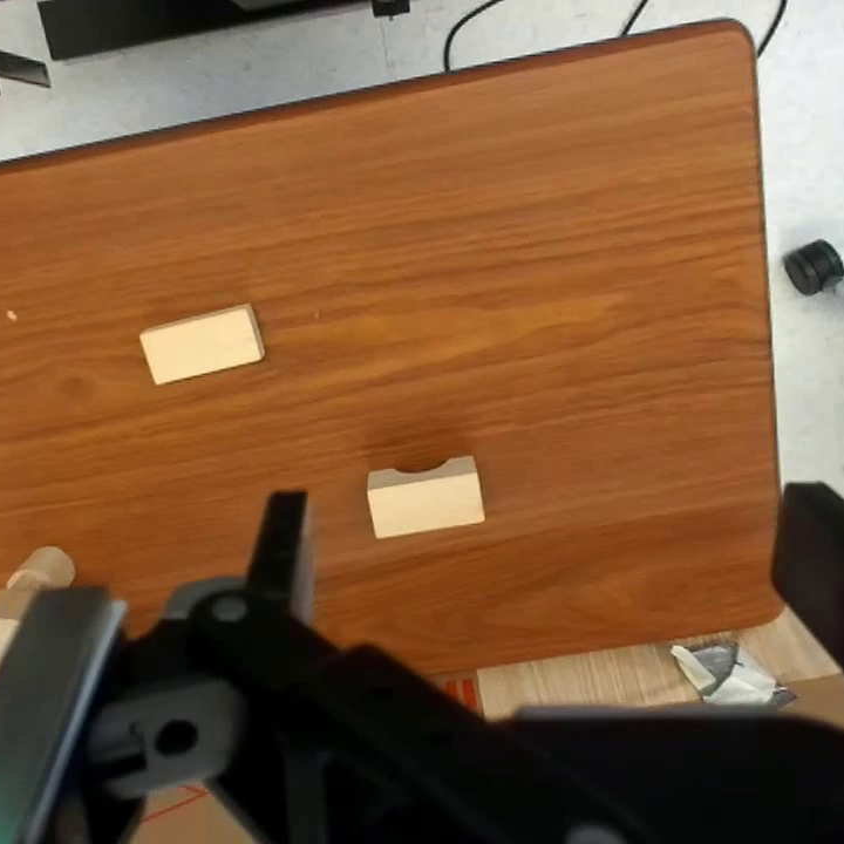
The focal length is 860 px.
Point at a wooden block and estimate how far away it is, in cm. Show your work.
Pixel: (206, 344)
Edges: (148, 358), (257, 331)
Size in the image = sqrt((257 - 148)**2 + (358 - 331)**2) = 112 px
Physical size ~ 6.2 cm
Depth = focal length * physical size / size in the image = 860 * 6.2 / 112 = 47.6 cm
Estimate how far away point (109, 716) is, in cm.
10.5
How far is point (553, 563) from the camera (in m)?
0.518
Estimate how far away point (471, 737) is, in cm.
8.4
